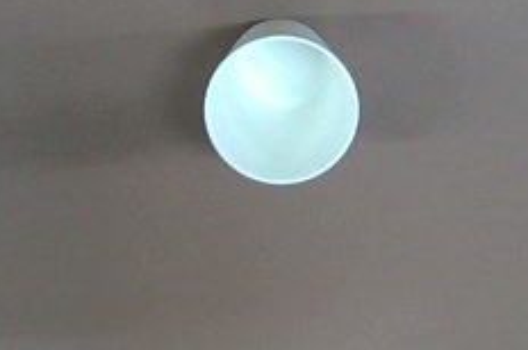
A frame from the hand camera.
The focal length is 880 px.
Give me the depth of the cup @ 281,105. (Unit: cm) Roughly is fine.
Approx. 48 cm.
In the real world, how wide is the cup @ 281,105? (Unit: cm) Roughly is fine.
Approx. 8 cm.
